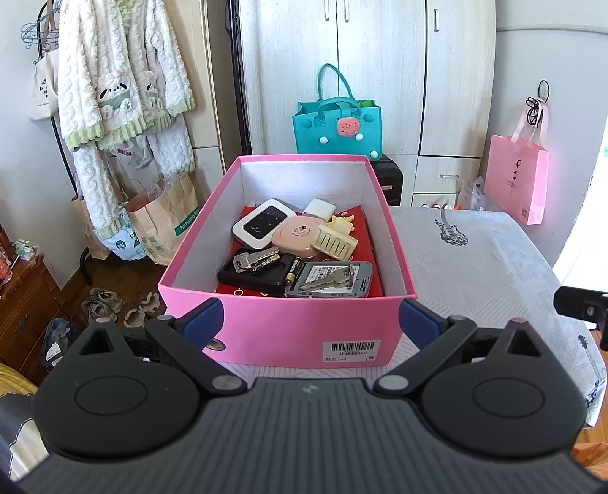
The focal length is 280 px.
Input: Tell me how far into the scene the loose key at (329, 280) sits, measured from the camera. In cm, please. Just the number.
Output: 31.6
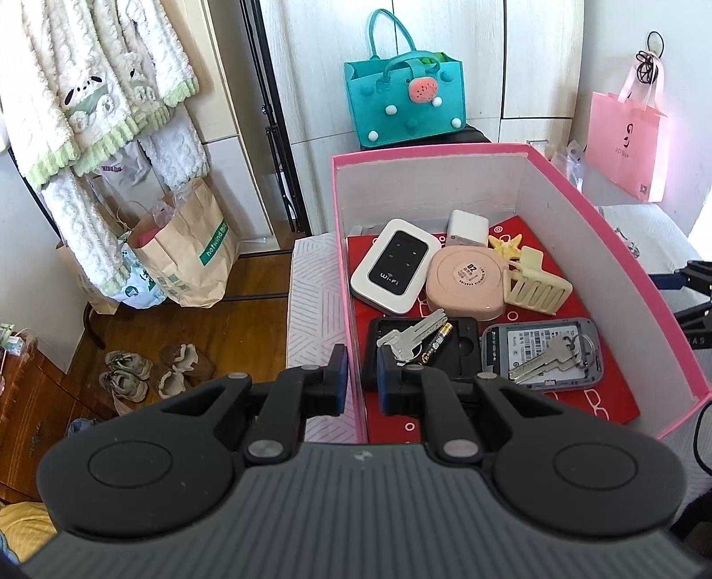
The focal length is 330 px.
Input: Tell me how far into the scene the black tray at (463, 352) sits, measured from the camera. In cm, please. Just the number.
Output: 23.8
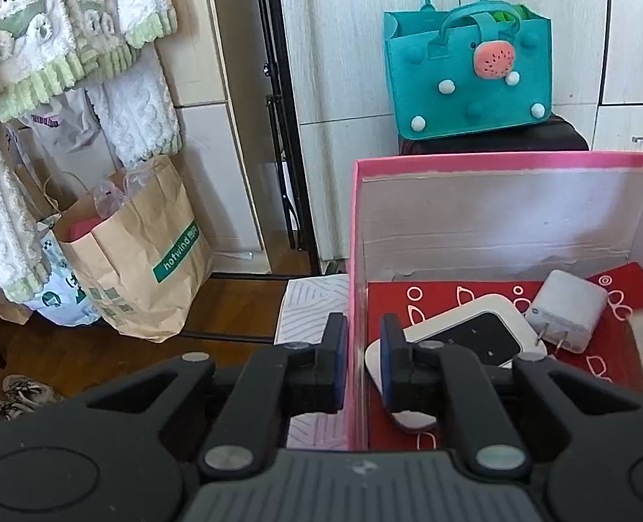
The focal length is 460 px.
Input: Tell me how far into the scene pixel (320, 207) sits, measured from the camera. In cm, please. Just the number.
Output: 109.0
